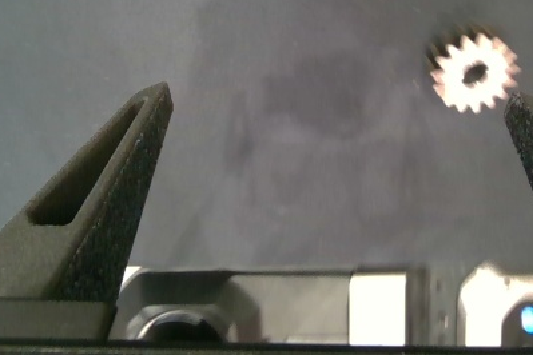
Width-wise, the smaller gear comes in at four centimetres.
